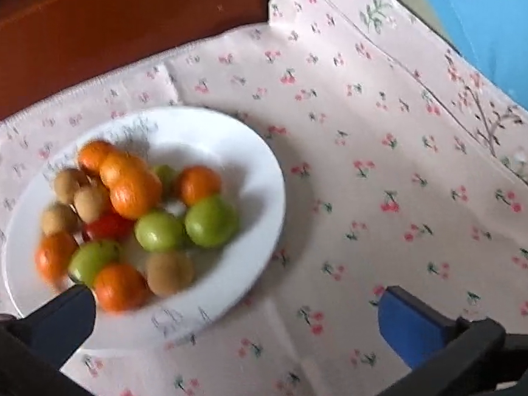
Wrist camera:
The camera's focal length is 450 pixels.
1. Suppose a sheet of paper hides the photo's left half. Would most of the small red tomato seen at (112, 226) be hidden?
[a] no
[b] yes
b
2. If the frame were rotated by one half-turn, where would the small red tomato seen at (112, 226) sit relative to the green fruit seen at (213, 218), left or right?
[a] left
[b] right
b
